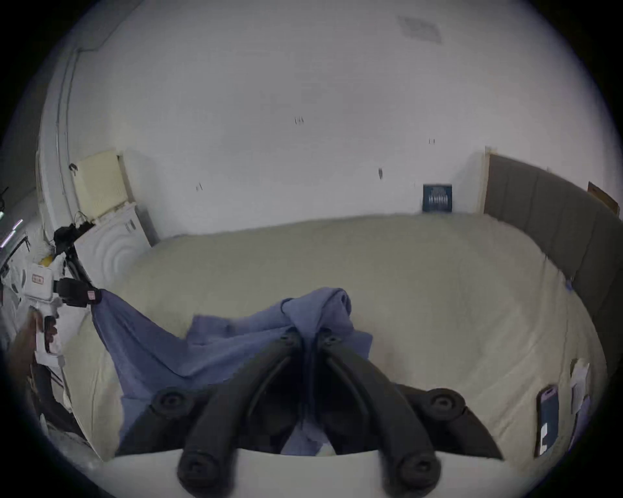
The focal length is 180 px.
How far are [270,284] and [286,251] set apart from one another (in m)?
0.177

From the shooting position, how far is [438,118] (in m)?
0.578

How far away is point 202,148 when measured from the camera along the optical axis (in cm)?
77.4

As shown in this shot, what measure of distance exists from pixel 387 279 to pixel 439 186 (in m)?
0.668

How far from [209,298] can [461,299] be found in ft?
2.169

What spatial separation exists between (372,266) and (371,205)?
0.462 m

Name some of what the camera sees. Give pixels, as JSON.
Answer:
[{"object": "phone", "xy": [546, 417]}, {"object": "padded headboard", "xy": [553, 219]}]

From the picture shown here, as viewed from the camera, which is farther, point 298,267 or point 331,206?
point 331,206

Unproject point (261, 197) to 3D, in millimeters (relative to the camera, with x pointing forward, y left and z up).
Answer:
(893, 254, 265)

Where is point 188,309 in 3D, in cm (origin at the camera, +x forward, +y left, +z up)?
(43.6, 35.3, -17.4)

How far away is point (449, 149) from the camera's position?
0.641 m

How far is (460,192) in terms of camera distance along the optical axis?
734 millimetres

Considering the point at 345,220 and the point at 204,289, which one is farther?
the point at 345,220

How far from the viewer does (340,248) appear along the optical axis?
60.1 cm

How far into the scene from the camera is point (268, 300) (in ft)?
1.444

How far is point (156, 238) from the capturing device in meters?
1.148

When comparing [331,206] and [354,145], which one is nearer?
[354,145]

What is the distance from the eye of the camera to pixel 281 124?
2.293ft
